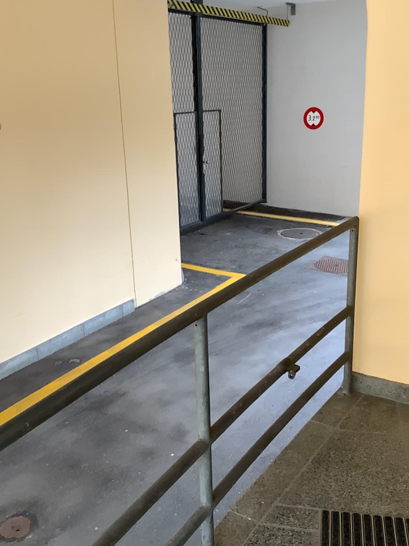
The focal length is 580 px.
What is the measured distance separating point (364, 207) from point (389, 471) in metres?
1.20

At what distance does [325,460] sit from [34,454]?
7.95 feet

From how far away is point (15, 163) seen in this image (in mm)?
5010

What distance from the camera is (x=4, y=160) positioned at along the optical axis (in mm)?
4937

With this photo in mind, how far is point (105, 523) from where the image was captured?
3465 mm

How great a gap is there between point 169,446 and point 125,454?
315mm

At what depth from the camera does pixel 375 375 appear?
303 centimetres

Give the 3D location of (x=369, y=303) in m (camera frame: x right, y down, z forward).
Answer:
(0.83, 0.15, 2.92)

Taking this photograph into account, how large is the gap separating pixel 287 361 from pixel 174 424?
2.27 meters

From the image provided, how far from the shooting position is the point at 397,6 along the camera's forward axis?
2.49 meters

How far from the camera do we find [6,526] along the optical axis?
347 centimetres

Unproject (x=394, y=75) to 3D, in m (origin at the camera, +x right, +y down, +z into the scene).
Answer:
(0.85, -0.89, 2.59)

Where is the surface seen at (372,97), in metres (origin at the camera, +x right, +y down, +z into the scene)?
(0.78, -0.81, 2.67)

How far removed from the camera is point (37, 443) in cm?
429

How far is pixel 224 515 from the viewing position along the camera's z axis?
2.19 metres

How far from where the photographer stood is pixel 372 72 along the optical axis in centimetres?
263

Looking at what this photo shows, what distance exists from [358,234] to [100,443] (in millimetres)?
2455
